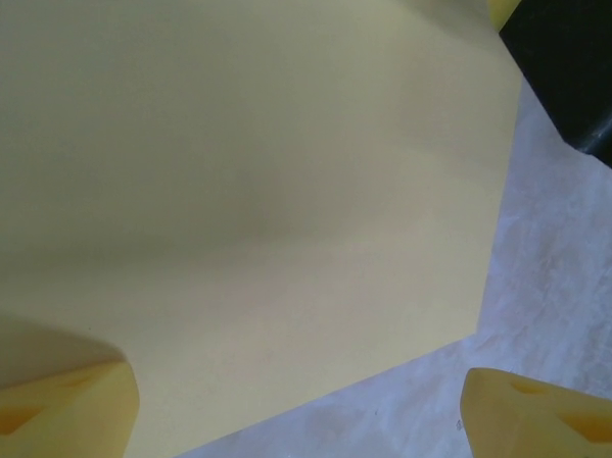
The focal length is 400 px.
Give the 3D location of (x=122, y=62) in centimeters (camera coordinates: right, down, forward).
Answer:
(-3.6, -3.3, 7.8)

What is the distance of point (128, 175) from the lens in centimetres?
8.3

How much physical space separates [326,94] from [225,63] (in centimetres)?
3.1

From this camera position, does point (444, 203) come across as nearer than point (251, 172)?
No

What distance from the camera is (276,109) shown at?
4.00 inches

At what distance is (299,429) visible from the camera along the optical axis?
0.437ft

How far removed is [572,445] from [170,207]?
85 millimetres

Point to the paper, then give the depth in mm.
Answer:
(241, 173), 99 mm

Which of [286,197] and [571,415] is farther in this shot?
[286,197]

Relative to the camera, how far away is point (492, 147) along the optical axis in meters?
0.169

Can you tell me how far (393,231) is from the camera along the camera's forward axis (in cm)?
14.1

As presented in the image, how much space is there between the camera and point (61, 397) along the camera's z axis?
70 mm

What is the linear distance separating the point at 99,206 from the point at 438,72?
11.4cm

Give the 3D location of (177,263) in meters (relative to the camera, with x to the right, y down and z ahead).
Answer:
(-0.030, 0.008, 0.094)

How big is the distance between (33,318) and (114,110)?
0.044 meters

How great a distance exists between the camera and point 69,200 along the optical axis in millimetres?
77

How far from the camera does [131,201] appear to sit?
8.4 centimetres

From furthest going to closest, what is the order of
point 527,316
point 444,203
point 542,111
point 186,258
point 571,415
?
point 527,316, point 542,111, point 444,203, point 186,258, point 571,415
